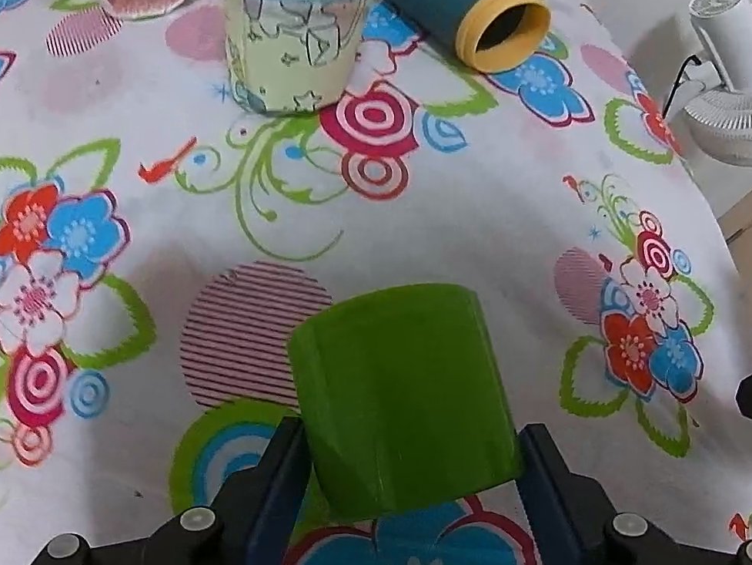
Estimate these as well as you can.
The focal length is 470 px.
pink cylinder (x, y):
not in this picture
flowered tablecloth pixel:
x=95, y=153
